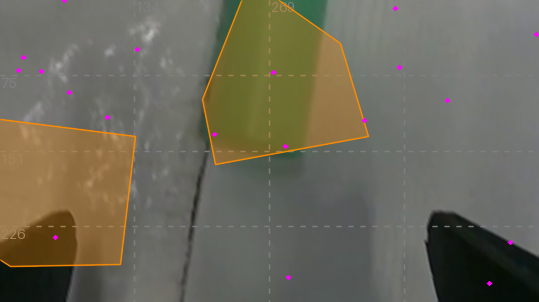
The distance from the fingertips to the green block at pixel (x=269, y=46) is 5 cm.
